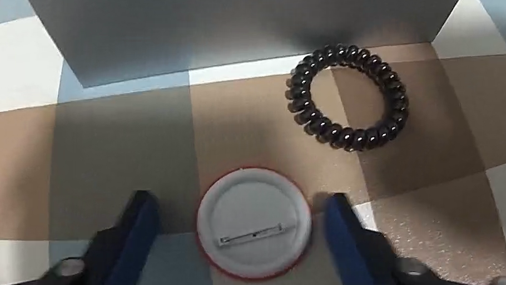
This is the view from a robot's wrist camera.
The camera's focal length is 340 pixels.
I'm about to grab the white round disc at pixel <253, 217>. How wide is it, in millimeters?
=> Roughly 41mm.
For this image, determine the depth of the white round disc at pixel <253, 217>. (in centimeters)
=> 11.9cm, roughly.
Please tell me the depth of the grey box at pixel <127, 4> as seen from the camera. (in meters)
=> 0.109m from the camera.
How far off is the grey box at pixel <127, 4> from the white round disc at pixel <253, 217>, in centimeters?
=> It's about 8.7cm.
